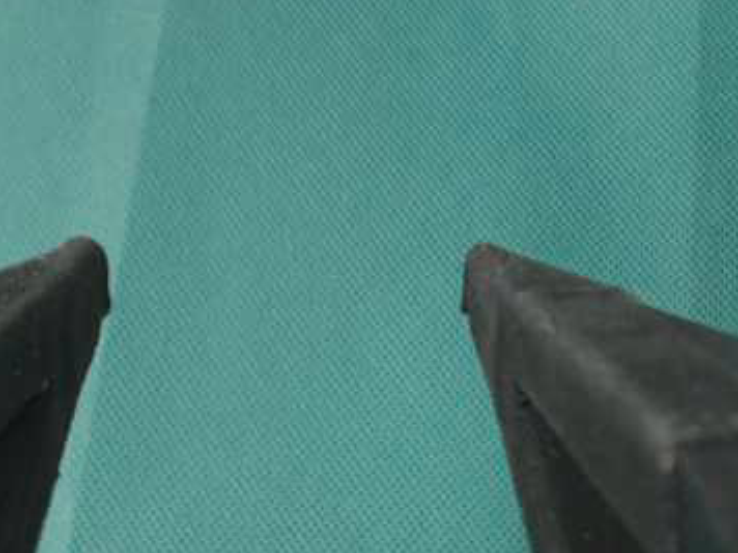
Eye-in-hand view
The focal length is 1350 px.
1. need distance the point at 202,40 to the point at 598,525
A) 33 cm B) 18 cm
B
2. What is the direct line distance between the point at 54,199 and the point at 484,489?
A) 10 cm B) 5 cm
A
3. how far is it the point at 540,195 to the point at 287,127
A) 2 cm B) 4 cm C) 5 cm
C
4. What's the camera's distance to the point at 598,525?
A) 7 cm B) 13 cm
B
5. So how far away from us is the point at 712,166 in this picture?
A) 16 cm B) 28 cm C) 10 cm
B
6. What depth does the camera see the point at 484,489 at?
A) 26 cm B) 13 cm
A
